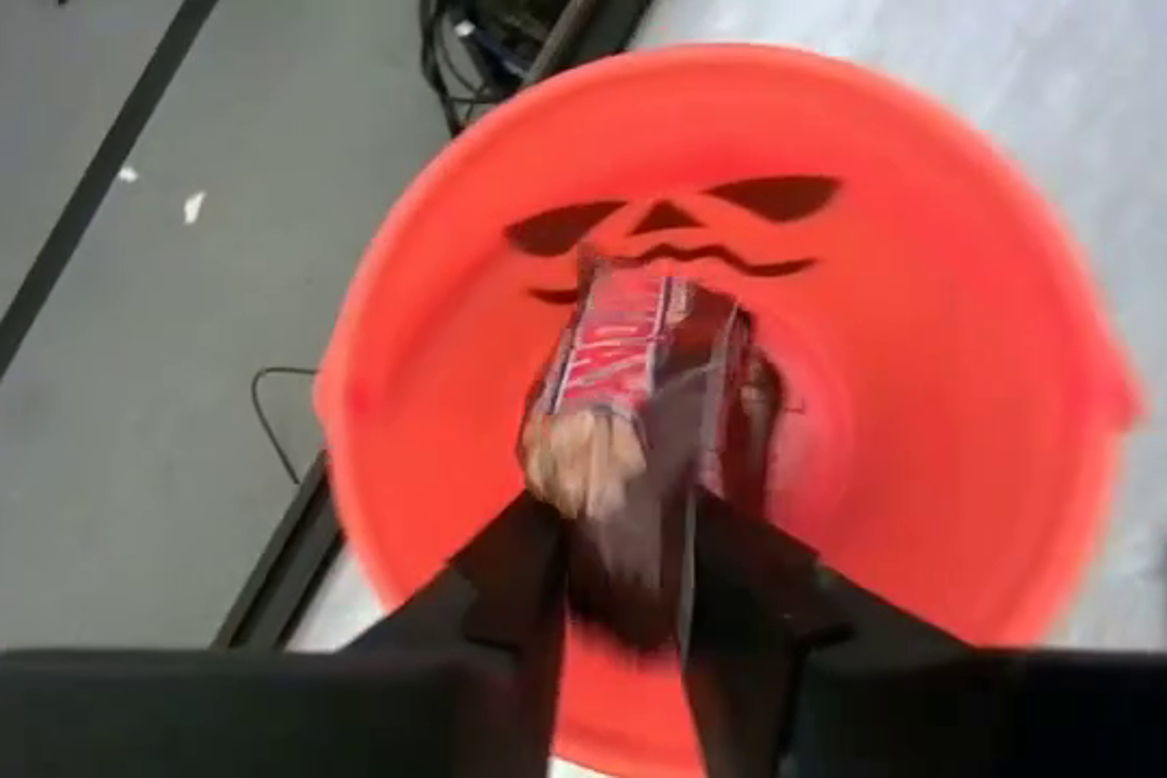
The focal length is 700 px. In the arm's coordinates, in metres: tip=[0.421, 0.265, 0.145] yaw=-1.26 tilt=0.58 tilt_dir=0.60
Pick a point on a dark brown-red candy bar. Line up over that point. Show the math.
Dark brown-red candy bar: at (640, 379)
Spot straight below the gripper: (613, 518)
Gap right in the image ≈ 0.006 m
Gap up in the image ≈ 0.017 m
Image right, in the arm's axes = (cos(yaw), sin(yaw)) = (cos(-1.26), sin(-1.26)) = (0.306, -0.952)
Image up, in the arm's axes = (-sin(yaw), cos(yaw)) = (0.952, 0.306)
Move = gap right × image right + gap up × image up = 0.006 × (0.306, -0.952) + 0.017 × (0.952, 0.306) = (0.018, -0.001) m
Target = tip + move = (0.421, 0.265) + (0.018, -0.001) = (0.439, 0.264) m
Length of the move = √(0.018² + (-0.001)²) = 0.018 m
Lined up before moving (within 0.02 m)? 0.018 < 0.02, so yes
